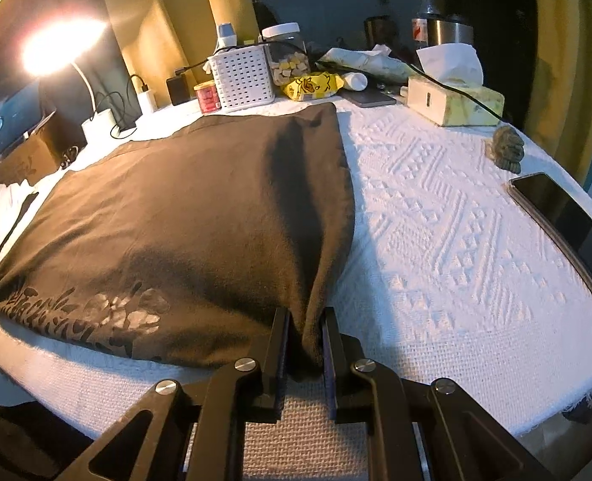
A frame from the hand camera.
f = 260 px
The point at (259,335) sits 0.123 metres from the camera.
The camera sees the point at (272,442) at a depth of 0.090 metres.
Seen from the camera, the point at (203,61) lies at a depth of 0.431 metres.
Comparing the point at (106,155) and the point at (216,336), the more distant object is the point at (106,155).
